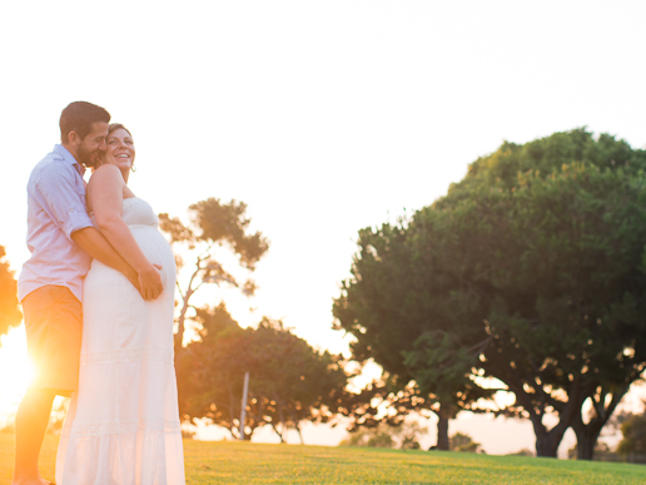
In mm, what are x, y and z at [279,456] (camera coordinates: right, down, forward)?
(-469, 2332, 7210)

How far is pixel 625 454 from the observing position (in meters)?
40.5

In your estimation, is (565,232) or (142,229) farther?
(565,232)

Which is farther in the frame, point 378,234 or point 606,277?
point 378,234

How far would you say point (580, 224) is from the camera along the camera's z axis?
20.0 metres

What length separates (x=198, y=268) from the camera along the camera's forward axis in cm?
2716

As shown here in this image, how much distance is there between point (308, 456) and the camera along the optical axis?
745 centimetres

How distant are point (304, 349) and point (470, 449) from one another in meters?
10.7

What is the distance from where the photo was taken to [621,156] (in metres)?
26.4

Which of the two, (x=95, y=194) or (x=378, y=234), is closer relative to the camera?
(x=95, y=194)

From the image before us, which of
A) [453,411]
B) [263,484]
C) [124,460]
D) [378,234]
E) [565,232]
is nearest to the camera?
[124,460]

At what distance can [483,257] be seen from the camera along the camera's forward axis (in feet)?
72.3

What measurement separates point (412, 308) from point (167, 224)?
11.0 meters

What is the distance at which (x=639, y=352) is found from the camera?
2124cm

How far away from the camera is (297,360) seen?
31.8m

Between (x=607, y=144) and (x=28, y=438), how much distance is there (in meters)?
27.5

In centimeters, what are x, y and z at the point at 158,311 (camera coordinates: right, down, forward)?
(-86, 36, 346)

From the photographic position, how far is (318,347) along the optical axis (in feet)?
128

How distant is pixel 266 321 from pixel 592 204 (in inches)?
639

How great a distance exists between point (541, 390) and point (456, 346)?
4241mm

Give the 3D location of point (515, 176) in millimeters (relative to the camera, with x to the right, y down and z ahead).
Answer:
(8125, -2803, 27513)

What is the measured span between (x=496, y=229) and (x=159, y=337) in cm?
1965

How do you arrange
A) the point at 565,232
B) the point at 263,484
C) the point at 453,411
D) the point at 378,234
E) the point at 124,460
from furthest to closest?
the point at 453,411 > the point at 378,234 > the point at 565,232 > the point at 263,484 > the point at 124,460
